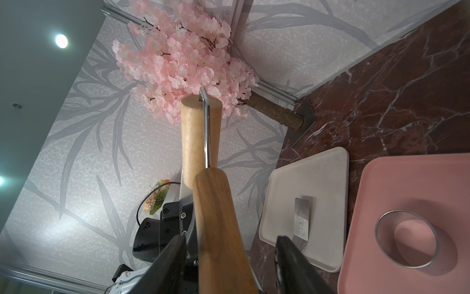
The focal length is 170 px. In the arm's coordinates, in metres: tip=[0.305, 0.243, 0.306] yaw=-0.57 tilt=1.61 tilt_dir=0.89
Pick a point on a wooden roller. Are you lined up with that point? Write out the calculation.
Wooden roller: pixel (226, 277)
Spot straight below the gripper: (230, 242)
Gap right in the picture ≈ 0.003 m
Gap up in the picture ≈ -0.022 m
Picture right, in the arm's axes = (cos(yaw), sin(yaw)) = (cos(-0.57), sin(-0.57)) = (0.842, -0.540)
Picture up, in the arm's axes = (-sin(yaw), cos(yaw)) = (0.540, 0.842)
Move = gap right × picture right + gap up × picture up = 0.003 × (0.842, -0.540) + (-0.022) × (0.540, 0.842) = (-0.009, -0.020) m
New position = tip + move = (0.305, 0.243) + (-0.009, -0.020) = (0.296, 0.223) m
Distance to move = √((-0.009)² + (-0.020)²) = 0.022 m
Lined up (within 0.02 m)? 0.022 ≥ 0.02, so no
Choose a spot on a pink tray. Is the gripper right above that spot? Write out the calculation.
Pink tray: pixel (421, 184)
Spot straight below the gripper: (230, 242)
Gap right in the picture ≈ 0.064 m
Gap up in the picture ≈ 0.153 m
Picture right, in the arm's axes = (cos(yaw), sin(yaw)) = (cos(-0.57), sin(-0.57)) = (0.842, -0.540)
Picture up, in the arm's axes = (-sin(yaw), cos(yaw)) = (0.540, 0.842)
Move = gap right × picture right + gap up × picture up = 0.064 × (0.842, -0.540) + 0.153 × (0.540, 0.842) = (0.137, 0.094) m
New position = tip + move = (0.305, 0.243) + (0.137, 0.094) = (0.442, 0.337) m
Distance to move = √(0.137² + 0.094²) = 0.166 m
Lined up (within 0.02 m)? 0.166 ≥ 0.02, so no
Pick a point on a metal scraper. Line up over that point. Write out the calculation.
Metal scraper: pixel (301, 207)
Spot straight below the gripper: (230, 242)
Gap right in the picture ≈ -0.136 m (measured in the arm's xy plane; from this camera angle, the point appears right of the landing spot)
Gap up in the picture ≈ 0.323 m
Picture right, in the arm's axes = (cos(yaw), sin(yaw)) = (cos(-0.57), sin(-0.57)) = (0.842, -0.540)
Picture up, in the arm's axes = (-sin(yaw), cos(yaw)) = (0.540, 0.842)
Move = gap right × picture right + gap up × picture up = -0.136 × (0.842, -0.540) + 0.323 × (0.540, 0.842) = (0.060, 0.345) m
New position = tip + move = (0.305, 0.243) + (0.060, 0.345) = (0.365, 0.588) m
Distance to move = √(0.060² + 0.345²) = 0.350 m
Lined up to begin with (within 0.02 m)? 0.350 ≥ 0.02, so no
